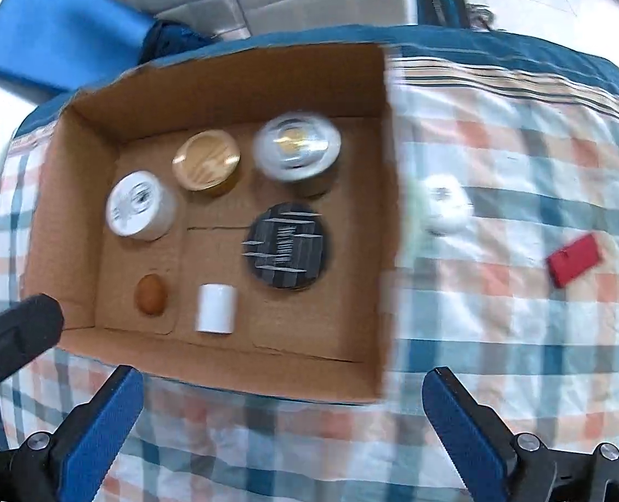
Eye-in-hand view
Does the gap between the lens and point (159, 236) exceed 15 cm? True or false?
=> True.
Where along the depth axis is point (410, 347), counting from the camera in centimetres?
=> 27.2 cm.
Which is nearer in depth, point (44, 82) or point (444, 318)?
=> Point (444, 318).
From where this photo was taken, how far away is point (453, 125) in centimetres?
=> 29.5 cm.
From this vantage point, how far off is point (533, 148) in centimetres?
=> 27.6 cm.
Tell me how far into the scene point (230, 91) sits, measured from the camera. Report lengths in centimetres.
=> 27.8 cm.
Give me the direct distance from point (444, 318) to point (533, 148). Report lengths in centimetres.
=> 19.6 cm.
